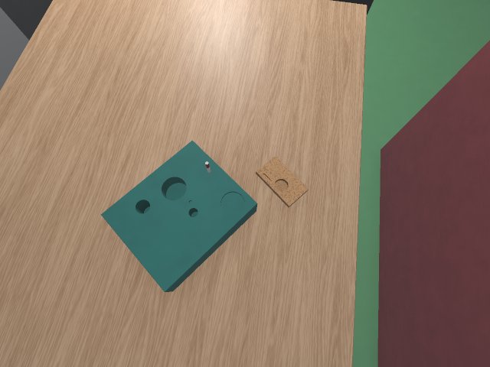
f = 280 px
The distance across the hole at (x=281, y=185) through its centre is 2.6cm.
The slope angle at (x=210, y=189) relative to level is 0°.
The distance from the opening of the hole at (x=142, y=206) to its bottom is 4.3cm.
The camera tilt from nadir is 20°.
